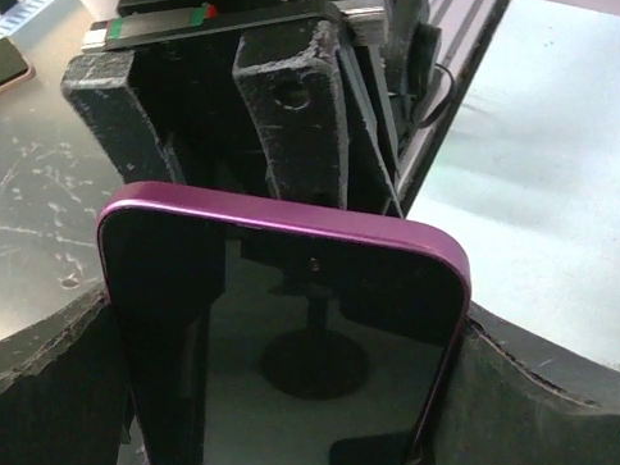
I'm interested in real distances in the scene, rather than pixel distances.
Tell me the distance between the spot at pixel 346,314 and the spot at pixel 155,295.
Around 37 mm

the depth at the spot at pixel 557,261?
Around 400 mm

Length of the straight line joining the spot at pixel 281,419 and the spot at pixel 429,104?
Around 405 mm

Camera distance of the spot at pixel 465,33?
Around 547 mm

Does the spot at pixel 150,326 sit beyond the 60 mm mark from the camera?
Yes

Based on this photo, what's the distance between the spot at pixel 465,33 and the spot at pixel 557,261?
Around 263 mm

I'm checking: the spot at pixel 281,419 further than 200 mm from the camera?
No

